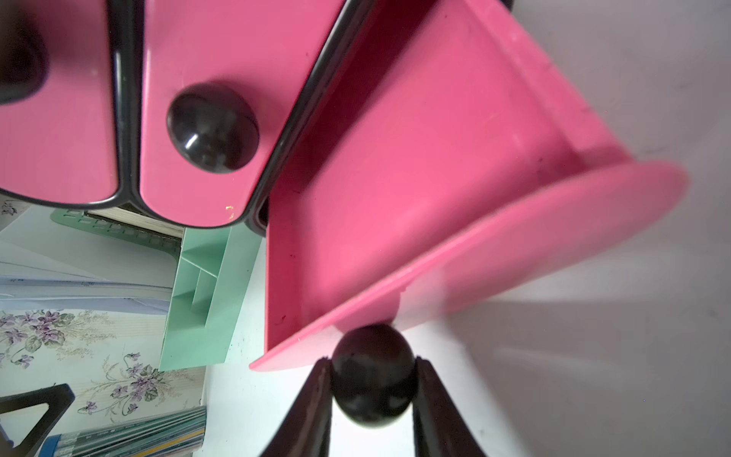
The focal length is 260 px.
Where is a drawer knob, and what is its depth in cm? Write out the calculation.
Pixel: (211, 119)
Edge pixels: (184, 157), (242, 99)
Apparent size = √((242 − 184)² + (157 − 99)²) = 82 px
Physical size ≈ 2.9 cm
Depth = focal length × physical size ÷ apparent size = 260 × 2.9 ÷ 82 = 9.2 cm
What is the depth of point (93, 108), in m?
0.094
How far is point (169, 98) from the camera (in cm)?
9.8
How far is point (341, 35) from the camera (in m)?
0.091
